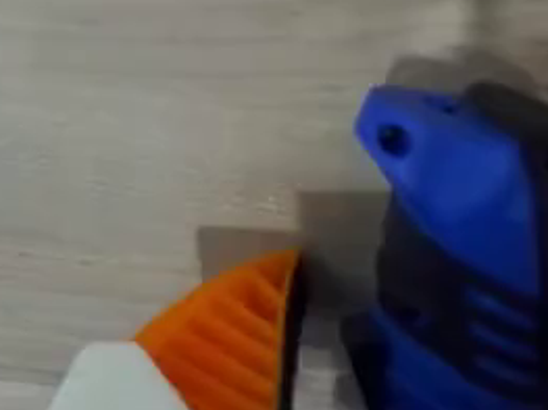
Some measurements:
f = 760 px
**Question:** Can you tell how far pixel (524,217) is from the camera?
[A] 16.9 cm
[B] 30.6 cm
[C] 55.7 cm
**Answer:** A

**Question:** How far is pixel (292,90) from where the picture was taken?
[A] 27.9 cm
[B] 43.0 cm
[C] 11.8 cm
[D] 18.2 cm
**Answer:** D

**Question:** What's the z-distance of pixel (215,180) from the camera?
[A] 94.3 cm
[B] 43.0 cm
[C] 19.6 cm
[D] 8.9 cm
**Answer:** C

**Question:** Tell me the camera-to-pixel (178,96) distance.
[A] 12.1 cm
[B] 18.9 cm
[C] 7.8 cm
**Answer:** B

